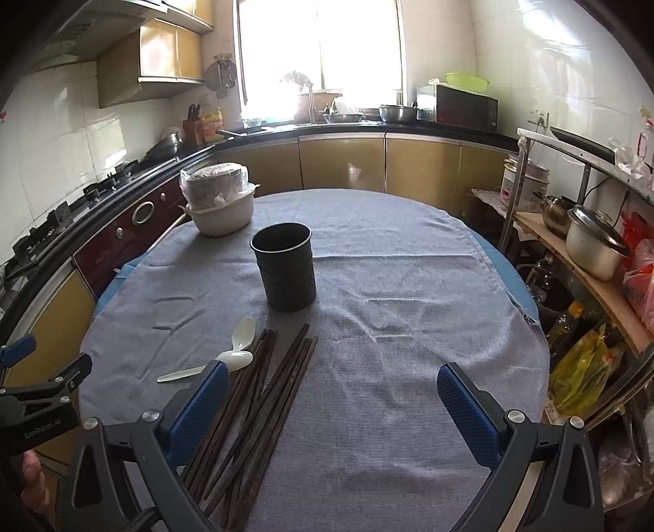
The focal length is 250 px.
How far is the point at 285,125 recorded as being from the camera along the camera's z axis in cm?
142.8

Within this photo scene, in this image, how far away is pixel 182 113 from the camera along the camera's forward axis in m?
1.251

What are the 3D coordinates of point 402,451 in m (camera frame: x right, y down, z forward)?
(0.069, 0.157, 0.199)

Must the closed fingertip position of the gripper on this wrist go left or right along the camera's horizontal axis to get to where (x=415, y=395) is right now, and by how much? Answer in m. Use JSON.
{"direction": "right", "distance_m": 0.091}

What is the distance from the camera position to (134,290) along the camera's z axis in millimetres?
415

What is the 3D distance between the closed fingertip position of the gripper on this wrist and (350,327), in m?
0.198

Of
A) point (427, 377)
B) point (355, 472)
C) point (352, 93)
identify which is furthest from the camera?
point (352, 93)

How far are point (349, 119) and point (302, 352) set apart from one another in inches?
53.22

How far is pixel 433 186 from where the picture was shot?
3.942 ft

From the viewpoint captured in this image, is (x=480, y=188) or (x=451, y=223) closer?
(x=451, y=223)

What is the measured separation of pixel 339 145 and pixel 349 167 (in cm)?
12.5

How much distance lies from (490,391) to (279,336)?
0.899 ft

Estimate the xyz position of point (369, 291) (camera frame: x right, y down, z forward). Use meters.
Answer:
(0.058, 0.005, 0.377)

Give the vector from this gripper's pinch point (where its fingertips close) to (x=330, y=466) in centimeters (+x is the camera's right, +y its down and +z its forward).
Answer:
(-0.2, 13.1, 6.5)

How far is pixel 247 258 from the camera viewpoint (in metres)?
0.471

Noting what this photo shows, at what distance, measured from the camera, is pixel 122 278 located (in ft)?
1.451

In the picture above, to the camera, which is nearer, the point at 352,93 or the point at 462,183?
the point at 462,183

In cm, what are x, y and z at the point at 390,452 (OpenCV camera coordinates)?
(5.7, 15.7, 20.0)

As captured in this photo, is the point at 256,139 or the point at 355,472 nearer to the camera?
the point at 355,472

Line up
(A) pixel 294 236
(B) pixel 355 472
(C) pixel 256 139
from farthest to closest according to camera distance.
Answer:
1. (C) pixel 256 139
2. (A) pixel 294 236
3. (B) pixel 355 472

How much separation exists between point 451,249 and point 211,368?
0.475 metres

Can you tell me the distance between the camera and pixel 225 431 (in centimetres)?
22.0

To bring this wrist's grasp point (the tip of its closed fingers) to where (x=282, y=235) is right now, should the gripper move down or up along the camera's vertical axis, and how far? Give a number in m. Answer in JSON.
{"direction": "up", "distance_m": 0.111}

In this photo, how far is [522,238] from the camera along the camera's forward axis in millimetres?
805

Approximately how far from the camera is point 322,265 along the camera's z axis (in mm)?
434

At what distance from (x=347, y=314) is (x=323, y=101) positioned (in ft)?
5.358

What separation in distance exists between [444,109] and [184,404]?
159.6 cm
